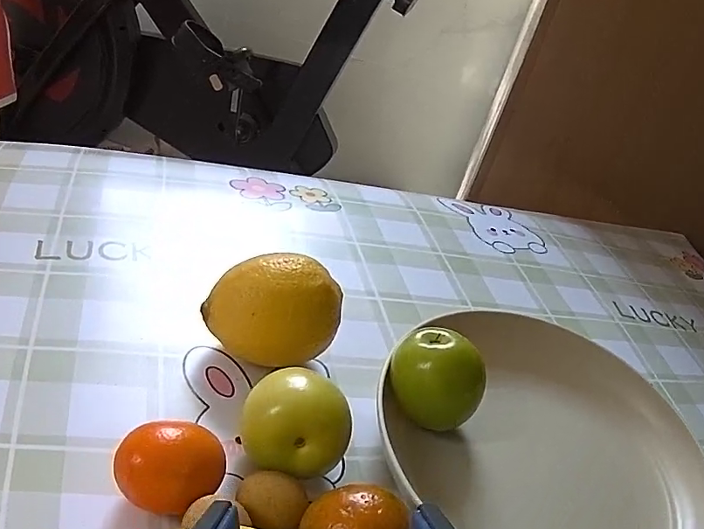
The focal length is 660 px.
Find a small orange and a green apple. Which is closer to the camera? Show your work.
Small orange: at (167, 465), depth ≈ 22.6 cm
Green apple: at (298, 426), depth ≈ 25.0 cm
Depths: 22.6 < 25.0
Answer: small orange
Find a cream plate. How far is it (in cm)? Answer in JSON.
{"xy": [575, 453], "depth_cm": 32.5}
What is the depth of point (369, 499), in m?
0.228
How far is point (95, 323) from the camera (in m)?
0.314
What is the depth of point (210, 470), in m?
0.237
